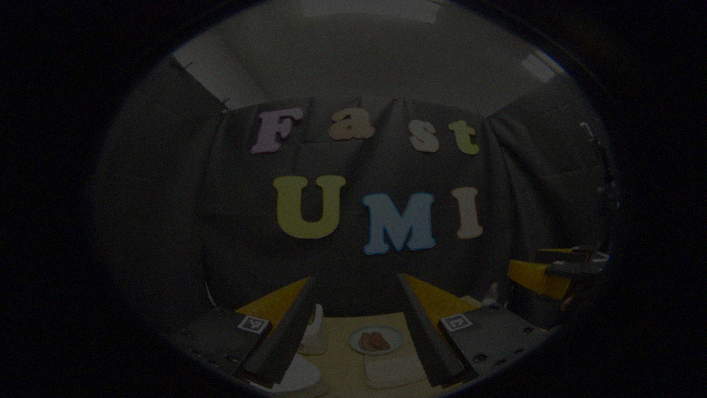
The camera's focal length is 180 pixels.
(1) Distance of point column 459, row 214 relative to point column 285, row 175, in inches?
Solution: 36.3 inches
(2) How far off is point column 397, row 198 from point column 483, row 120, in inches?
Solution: 32.3 inches
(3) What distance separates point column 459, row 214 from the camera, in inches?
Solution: 30.8 inches
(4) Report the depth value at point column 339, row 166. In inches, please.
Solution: 33.8 inches
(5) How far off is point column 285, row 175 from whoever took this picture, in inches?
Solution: 33.2 inches
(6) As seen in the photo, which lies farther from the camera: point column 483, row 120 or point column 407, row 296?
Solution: point column 483, row 120
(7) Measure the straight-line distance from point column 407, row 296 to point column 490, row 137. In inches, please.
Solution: 42.8 inches
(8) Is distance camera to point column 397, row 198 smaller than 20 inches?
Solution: no
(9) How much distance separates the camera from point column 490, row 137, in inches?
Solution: 28.4 inches
